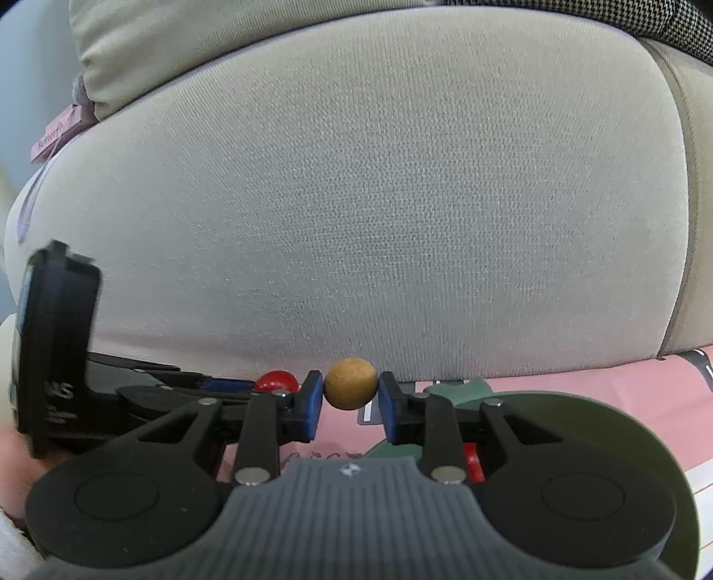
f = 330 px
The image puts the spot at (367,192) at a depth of 0.196m.
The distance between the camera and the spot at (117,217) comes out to 0.233m.
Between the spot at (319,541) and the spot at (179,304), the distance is 0.256m.
